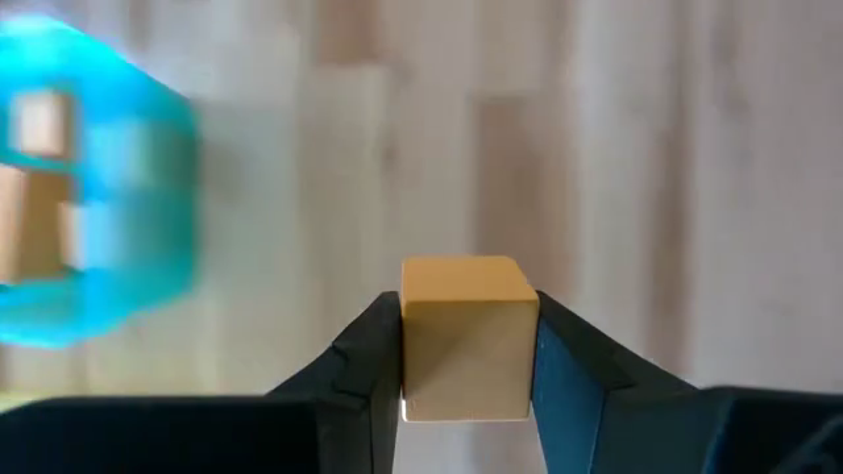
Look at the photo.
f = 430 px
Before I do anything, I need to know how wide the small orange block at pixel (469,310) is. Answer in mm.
About 28 mm, judging by the image.

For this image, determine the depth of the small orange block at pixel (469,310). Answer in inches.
Its depth is about 3.4 in.

